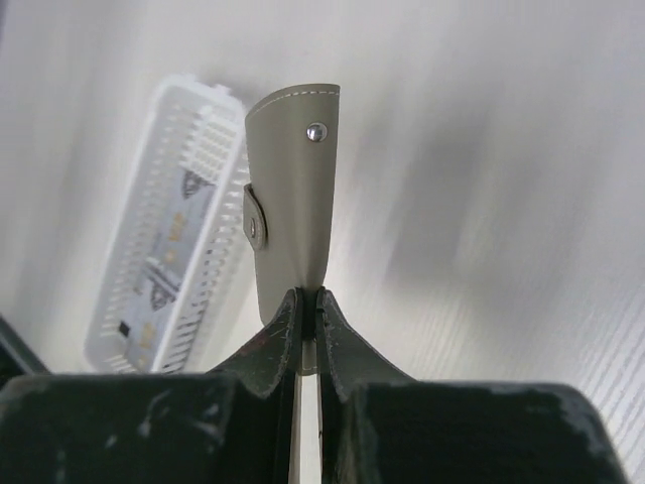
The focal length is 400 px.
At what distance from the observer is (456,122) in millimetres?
233

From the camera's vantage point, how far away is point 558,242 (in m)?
0.21

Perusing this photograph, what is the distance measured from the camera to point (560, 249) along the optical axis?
20.5 cm

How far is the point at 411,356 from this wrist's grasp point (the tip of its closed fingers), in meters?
0.12

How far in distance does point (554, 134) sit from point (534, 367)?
4.91 inches

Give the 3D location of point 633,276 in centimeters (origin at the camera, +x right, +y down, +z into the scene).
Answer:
(15.1, 1.5, 18.9)

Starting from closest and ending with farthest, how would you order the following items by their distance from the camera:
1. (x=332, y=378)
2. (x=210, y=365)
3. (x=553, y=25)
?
(x=332, y=378) < (x=553, y=25) < (x=210, y=365)

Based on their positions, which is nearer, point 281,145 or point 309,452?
point 281,145

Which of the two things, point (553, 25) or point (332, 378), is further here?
point (553, 25)

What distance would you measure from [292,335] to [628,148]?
0.643ft

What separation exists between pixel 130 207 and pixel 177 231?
0.142 feet

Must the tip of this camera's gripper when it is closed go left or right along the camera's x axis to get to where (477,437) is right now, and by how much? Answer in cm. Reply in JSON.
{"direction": "right", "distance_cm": 1.6}

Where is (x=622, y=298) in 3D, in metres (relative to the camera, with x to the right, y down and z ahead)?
(0.147, 0.026, 0.192)

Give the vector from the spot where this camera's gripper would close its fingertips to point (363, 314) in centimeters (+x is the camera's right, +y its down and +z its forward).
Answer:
(3.1, 2.5, 11.2)

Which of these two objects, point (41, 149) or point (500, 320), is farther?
point (41, 149)

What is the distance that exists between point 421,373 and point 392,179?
0.12 metres

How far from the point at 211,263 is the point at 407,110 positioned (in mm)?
181

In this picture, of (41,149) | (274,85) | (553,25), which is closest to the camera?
(553,25)

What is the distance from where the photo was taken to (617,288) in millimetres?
193

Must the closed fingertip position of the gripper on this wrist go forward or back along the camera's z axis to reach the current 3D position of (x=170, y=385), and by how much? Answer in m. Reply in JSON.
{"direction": "back", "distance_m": 0.116}

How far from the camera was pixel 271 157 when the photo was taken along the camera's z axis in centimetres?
14.2

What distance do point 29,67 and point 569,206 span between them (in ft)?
2.05

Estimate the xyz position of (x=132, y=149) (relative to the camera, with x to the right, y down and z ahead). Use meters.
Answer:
(-0.189, -0.095, 0.391)

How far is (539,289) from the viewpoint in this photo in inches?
8.25

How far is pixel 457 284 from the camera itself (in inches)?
9.11

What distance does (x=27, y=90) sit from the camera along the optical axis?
0.51m

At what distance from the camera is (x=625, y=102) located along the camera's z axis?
0.631 feet
